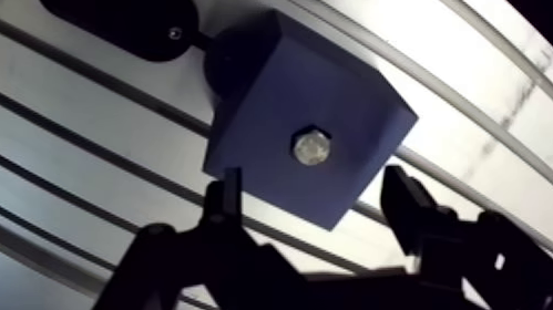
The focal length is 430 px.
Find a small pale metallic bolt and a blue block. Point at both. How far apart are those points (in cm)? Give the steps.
Small pale metallic bolt: pixel (310, 141), depth ≈ 18.8 cm
Blue block: pixel (292, 84), depth ≈ 17.9 cm
Gap across the image ≈ 2.6 cm
Depth gap = 18.8 - 17.9 = 0.9 cm
Distance = √(gap across the image² + depth gap²) = √(2.6² + 0.9²) = 2.8 cm
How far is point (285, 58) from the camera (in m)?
0.174
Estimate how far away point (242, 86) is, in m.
0.200
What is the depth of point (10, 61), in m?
0.251
